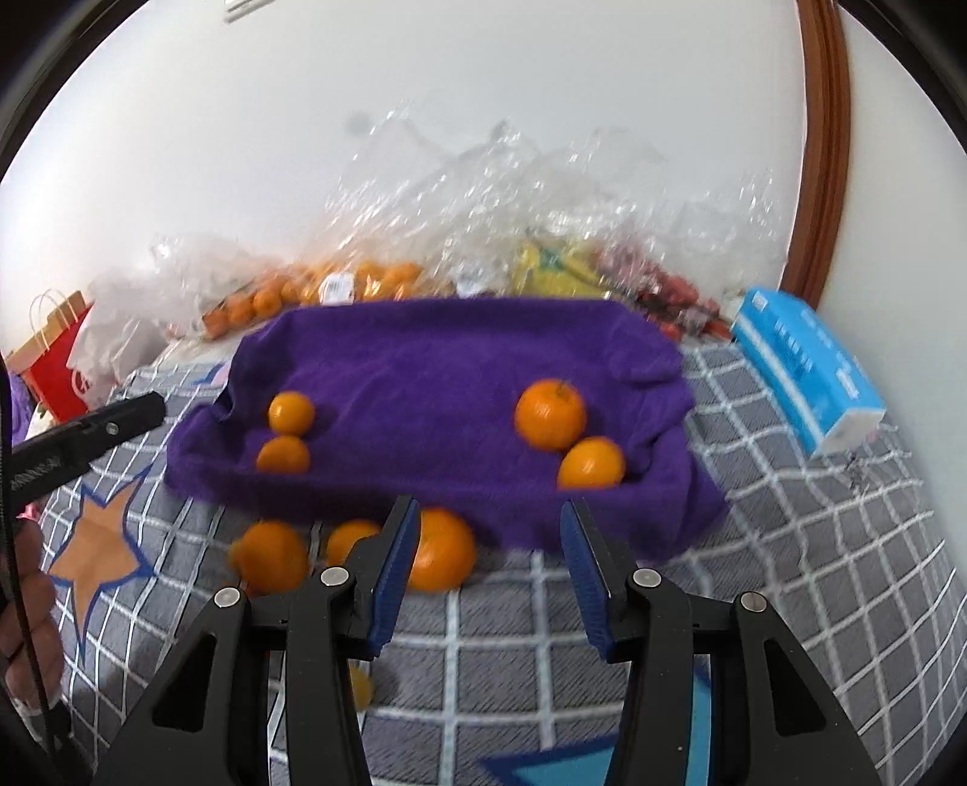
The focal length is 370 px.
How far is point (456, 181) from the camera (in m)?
0.359
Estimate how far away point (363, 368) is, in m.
0.308
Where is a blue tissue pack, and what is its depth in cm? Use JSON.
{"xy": [770, 326], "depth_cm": 24.7}
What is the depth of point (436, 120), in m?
0.339
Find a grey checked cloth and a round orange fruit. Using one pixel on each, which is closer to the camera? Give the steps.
Grey checked cloth: pixel (485, 670), depth ≈ 14.1 cm
Round orange fruit: pixel (549, 416), depth ≈ 21.3 cm
Depths: 14.1 < 21.3
Closer to the camera: grey checked cloth
